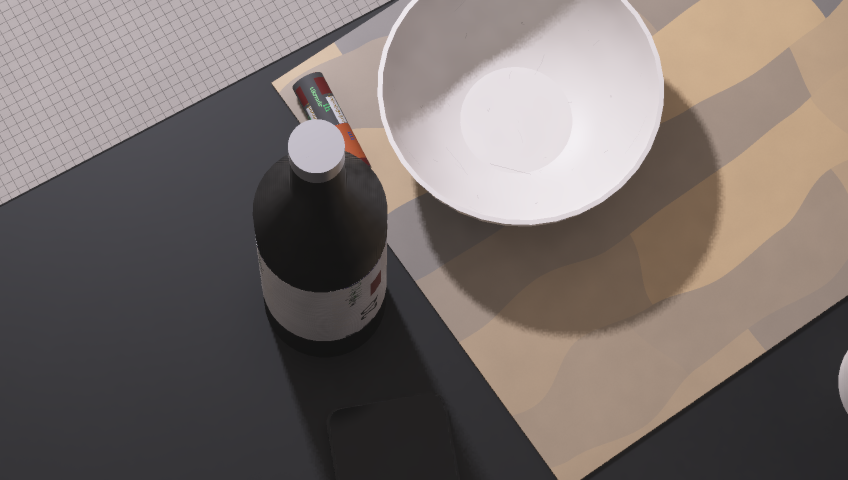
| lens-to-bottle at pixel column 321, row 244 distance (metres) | 1.7 |
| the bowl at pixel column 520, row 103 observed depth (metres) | 1.9 |
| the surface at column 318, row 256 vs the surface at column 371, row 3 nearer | surface at column 318, row 256 |
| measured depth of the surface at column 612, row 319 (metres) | 1.9 |
